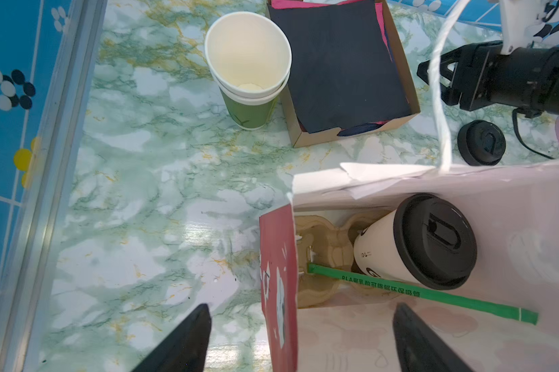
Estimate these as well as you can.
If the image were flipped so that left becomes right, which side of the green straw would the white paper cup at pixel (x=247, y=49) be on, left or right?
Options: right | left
right
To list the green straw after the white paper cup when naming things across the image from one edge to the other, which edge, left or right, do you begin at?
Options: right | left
left
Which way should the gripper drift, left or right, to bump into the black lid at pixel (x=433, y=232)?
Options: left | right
right
